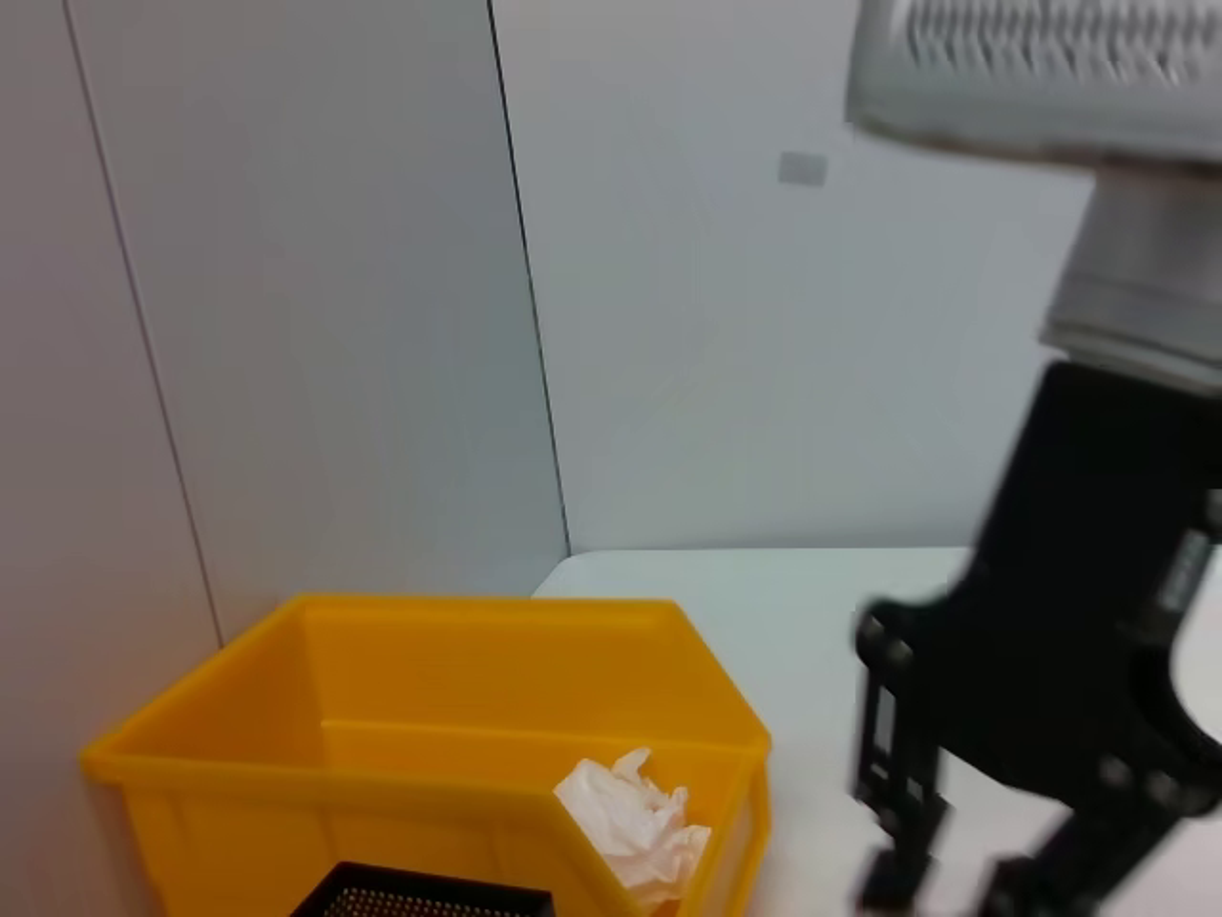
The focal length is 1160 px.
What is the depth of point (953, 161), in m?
0.753
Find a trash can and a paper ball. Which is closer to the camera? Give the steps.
Trash can: pixel (380, 700), depth ~ 52.7 cm
Paper ball: pixel (629, 816), depth ~ 45.2 cm
Compare the depths: 45.2 < 52.7
Answer: paper ball
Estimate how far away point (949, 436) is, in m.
0.805
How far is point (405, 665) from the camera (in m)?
0.519
